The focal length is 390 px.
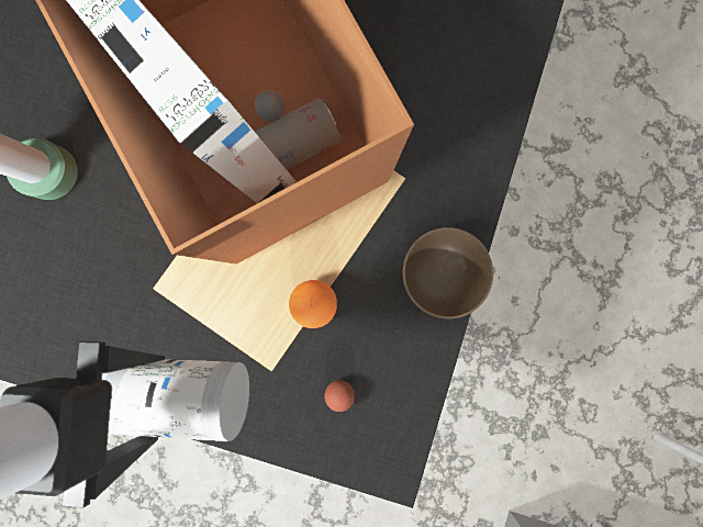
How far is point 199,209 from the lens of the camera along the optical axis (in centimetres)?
53.0

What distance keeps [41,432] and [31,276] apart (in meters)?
0.490

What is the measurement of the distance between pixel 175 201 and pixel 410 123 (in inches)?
10.79

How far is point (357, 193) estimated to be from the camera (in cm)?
55.7

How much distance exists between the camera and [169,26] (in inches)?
23.49

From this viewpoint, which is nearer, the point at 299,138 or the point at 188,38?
the point at 299,138

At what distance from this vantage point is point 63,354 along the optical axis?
57.7cm

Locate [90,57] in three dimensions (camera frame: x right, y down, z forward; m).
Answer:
(-0.285, -0.225, 0.427)

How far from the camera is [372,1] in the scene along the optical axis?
608 mm

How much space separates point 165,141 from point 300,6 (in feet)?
0.856

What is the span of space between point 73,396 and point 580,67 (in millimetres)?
1765

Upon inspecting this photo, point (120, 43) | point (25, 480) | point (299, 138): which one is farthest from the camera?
point (299, 138)

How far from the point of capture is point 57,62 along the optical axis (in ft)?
1.953

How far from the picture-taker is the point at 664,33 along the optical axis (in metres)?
1.451

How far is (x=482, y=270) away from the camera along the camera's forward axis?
1.838ft

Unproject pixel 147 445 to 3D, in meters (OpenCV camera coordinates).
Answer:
(-0.165, 0.147, 0.318)

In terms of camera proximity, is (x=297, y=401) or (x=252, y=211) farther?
(x=297, y=401)
